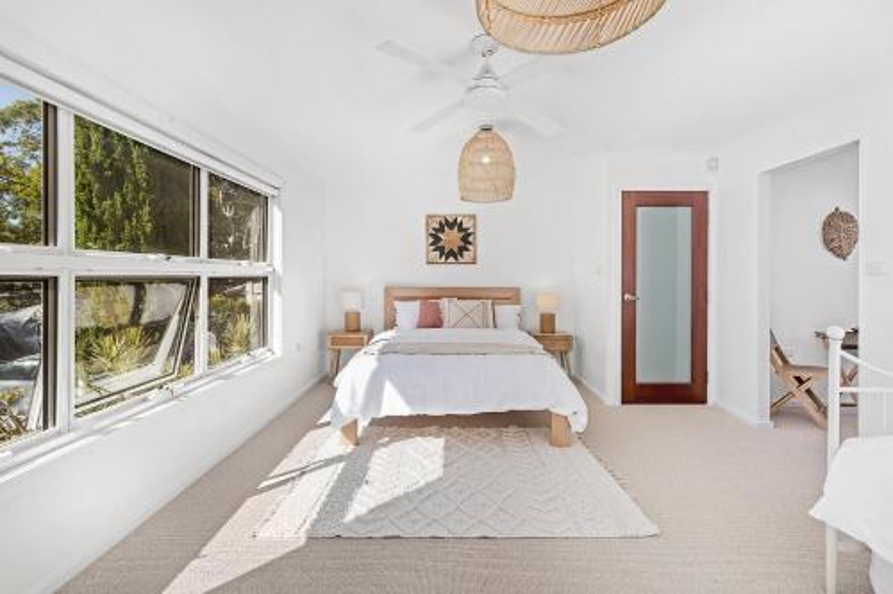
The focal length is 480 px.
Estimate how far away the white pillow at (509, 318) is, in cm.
527.7
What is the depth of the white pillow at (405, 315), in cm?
520.7
